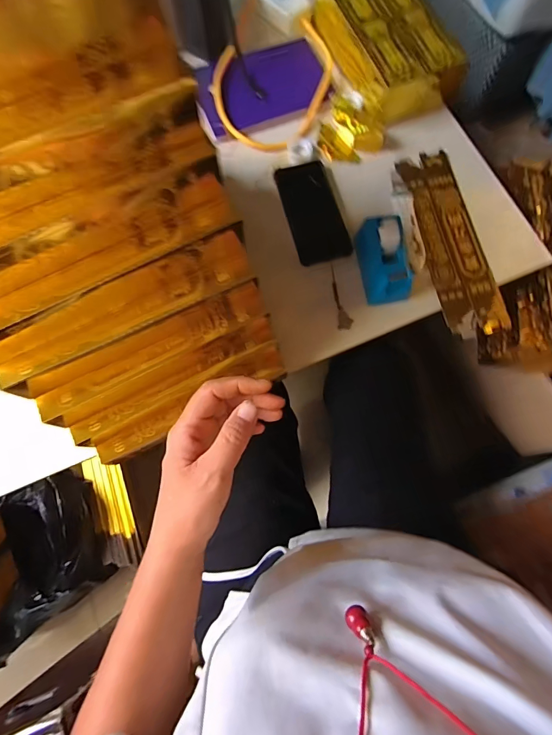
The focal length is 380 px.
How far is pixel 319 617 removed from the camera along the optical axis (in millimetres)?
268

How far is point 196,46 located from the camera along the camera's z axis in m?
0.633

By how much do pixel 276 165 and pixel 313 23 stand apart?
0.989 ft

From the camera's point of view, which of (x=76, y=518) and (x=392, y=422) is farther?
(x=76, y=518)

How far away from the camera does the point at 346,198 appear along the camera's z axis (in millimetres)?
610

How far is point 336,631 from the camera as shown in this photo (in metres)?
0.255

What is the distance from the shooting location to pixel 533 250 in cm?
55.3

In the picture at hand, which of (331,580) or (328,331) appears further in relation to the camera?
(328,331)

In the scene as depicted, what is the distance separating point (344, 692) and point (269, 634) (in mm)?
61

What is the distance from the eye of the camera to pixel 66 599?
76.3 centimetres

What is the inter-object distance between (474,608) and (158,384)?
32.9 centimetres

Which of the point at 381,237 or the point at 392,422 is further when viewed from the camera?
the point at 392,422

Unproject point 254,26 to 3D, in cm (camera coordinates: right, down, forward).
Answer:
(-3.8, -60.9, 67.9)

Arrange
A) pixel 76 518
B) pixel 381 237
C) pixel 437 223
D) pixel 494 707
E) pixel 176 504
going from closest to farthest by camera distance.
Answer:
1. pixel 494 707
2. pixel 176 504
3. pixel 381 237
4. pixel 437 223
5. pixel 76 518

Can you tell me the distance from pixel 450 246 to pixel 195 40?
1.761ft

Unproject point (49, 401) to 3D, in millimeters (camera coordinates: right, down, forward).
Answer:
(-208, 31, 349)

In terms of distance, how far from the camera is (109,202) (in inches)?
10.78

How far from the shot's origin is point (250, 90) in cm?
60.7

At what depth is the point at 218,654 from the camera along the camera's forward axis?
0.266m

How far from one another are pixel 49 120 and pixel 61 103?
13 millimetres

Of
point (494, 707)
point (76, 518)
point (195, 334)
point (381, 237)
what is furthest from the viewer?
point (76, 518)

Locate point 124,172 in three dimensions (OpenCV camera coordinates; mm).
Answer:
(-106, -136, 265)

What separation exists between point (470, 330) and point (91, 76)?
488mm
